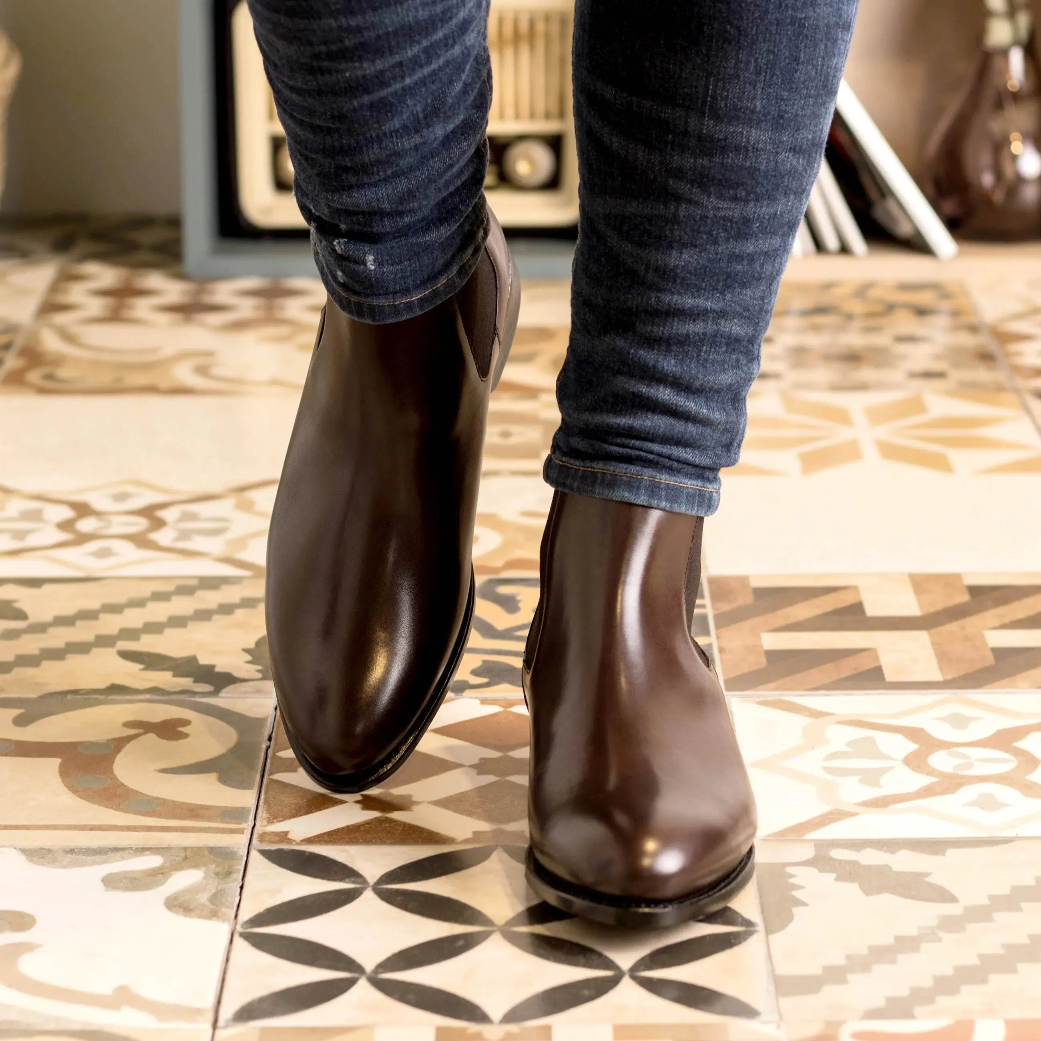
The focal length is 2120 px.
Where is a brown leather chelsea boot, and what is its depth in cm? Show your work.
Position in the image: (382, 525)
Endpoints: (328, 787), (490, 217)
Apparent size = √((490 − 328)² + (787 − 217)²) = 593 px
Actual size ≈ 30.4 cm
Distance from the camera = focal length × actual size ÷ apparent size = 2120 × 30.4 ÷ 593 = 108.7 cm
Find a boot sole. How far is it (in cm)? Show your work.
Position in the image: (637, 907)
Endpoints: (529, 884), (733, 896)
Apparent size = √((733 − 529)² + (896 − 884)²) = 204 px
Actual size ≈ 9.5 cm
Distance from the camera = focal length × actual size ÷ apparent size = 2120 × 9.5 ÷ 204 = 98.7 cm
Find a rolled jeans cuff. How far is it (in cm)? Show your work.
Position in the image: (399, 273)
Endpoints: (326, 287), (480, 258)
Apparent size = √((480 − 326)² + (287 − 258)²) = 157 px
Actual size ≈ 7.6 cm
Distance from the camera = focal length × actual size ÷ apparent size = 2120 × 7.6 ÷ 157 = 102.6 cm
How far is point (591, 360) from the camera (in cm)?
101.7
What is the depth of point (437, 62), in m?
0.95
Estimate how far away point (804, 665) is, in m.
1.26
